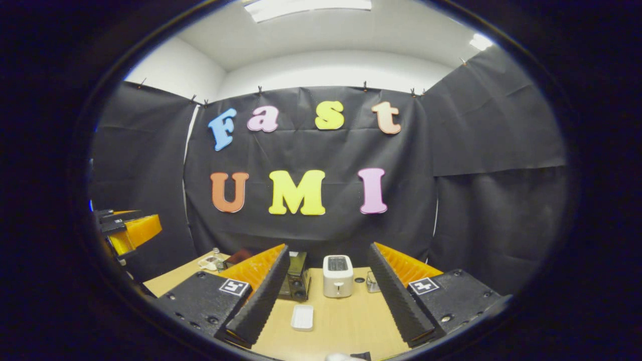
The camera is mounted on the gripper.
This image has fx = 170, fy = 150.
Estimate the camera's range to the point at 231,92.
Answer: 1195 mm
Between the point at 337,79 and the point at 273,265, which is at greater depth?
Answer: the point at 337,79
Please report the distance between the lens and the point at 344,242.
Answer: 917 mm
